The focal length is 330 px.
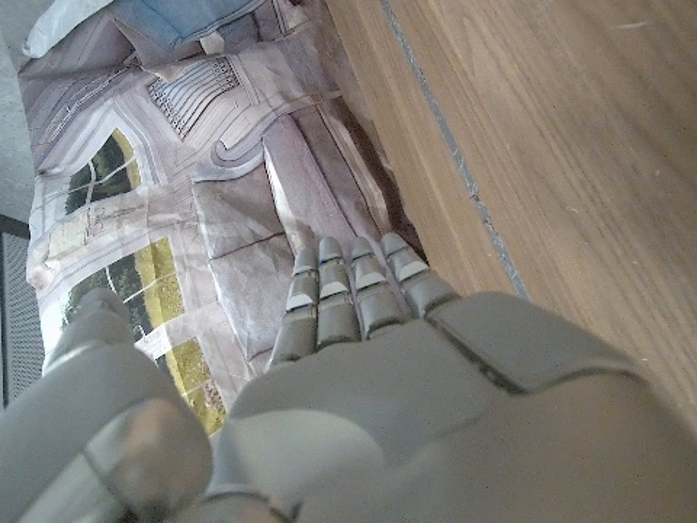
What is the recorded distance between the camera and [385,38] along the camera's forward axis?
1.409 feet

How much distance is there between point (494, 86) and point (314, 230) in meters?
0.403

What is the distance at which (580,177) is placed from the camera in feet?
0.652

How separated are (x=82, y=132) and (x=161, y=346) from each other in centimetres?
56.1

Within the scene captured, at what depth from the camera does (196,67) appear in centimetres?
66.1

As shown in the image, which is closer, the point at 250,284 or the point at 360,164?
the point at 250,284

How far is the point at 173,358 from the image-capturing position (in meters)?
0.510

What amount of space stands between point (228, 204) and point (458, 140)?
17.74 inches

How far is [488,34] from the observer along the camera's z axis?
0.768 ft

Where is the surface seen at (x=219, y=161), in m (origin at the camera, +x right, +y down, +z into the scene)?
(-0.275, -0.194, 0.665)

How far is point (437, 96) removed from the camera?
0.340 metres

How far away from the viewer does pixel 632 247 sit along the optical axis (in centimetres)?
18.1

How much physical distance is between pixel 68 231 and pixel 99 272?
0.147m

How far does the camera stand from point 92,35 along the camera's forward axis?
2.529 feet

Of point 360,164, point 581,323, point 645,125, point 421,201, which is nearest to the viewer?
point 645,125

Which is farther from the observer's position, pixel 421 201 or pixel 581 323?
pixel 421 201

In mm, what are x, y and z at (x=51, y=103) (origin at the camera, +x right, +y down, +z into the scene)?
(-755, -369, 742)

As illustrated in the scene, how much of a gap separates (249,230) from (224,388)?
261mm

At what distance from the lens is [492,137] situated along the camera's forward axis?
10.58 inches

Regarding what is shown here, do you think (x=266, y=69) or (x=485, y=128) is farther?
(x=266, y=69)

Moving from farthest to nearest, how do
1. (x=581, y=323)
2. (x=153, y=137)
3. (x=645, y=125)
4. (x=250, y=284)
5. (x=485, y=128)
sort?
(x=153, y=137), (x=250, y=284), (x=485, y=128), (x=581, y=323), (x=645, y=125)

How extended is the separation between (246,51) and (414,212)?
47.8 cm

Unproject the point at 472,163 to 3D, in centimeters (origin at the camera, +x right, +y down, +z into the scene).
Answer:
(10.8, -8.0, 31.2)
